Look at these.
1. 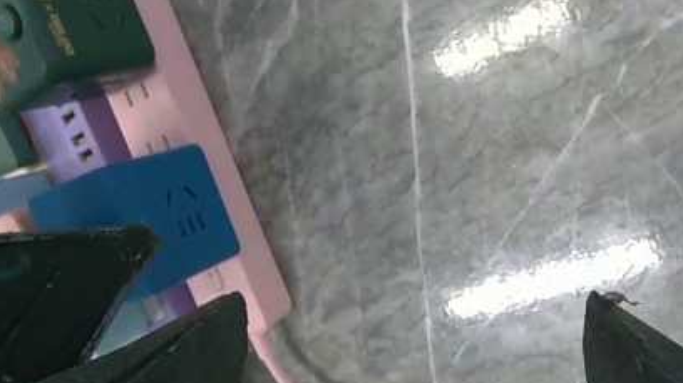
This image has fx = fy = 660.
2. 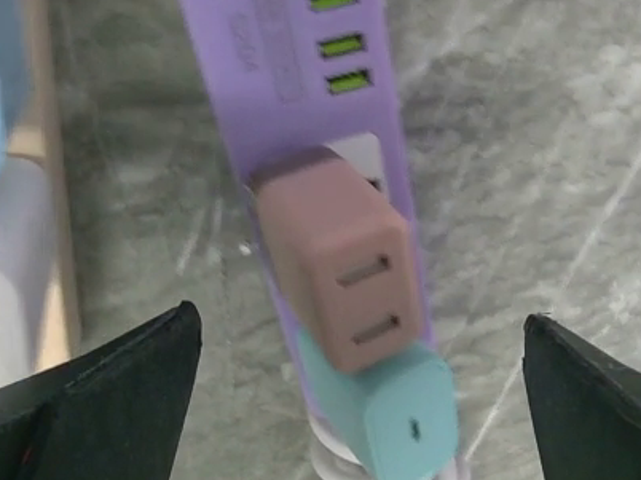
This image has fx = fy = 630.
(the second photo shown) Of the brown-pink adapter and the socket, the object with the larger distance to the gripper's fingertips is the socket.
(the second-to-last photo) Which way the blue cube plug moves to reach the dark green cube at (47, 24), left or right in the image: left.
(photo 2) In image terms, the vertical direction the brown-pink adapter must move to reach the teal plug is down.
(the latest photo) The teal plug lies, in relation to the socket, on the right side of it in the image.
